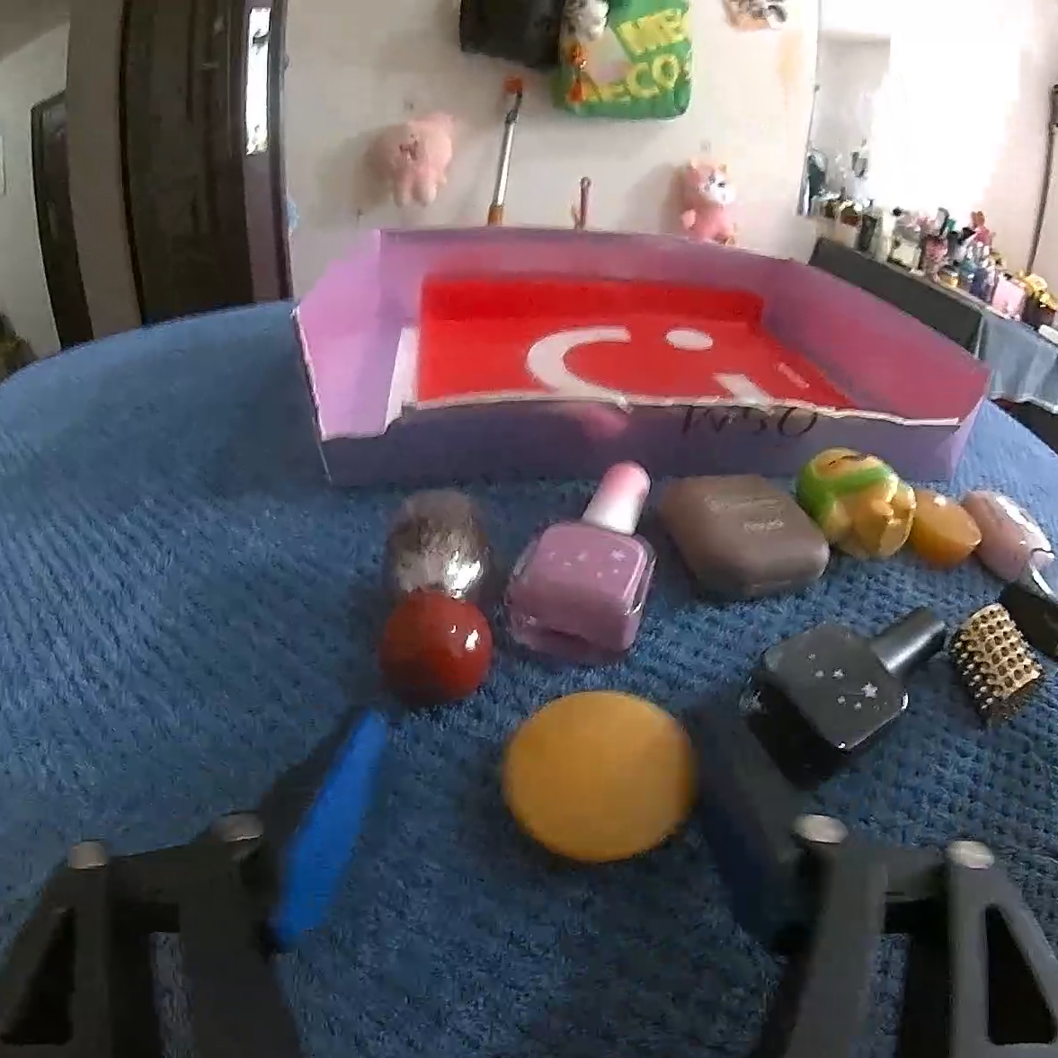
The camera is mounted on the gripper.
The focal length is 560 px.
In a NumPy image array indexed as img[row, col] with row 0 at the top, is the row index of the orange disc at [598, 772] larger than that of the brown compact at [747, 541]?
yes
Drawing a vertical line through the brown compact, how many of the red bead at [438, 638] and the brown compact lie strictly to its left in the picture: one or none?
one
Where should a robot be, right or left of the brown compact, to push it away from the side edge of the picture it's nearest?
right
After a 180-degree roll of the camera about its lens axis, is the orange disc pictured to the right or left of the red bead at [438, 638]?
left
Which of the brown compact or the orange disc survives longer if the picture is cropped upward from its bottom?
the brown compact
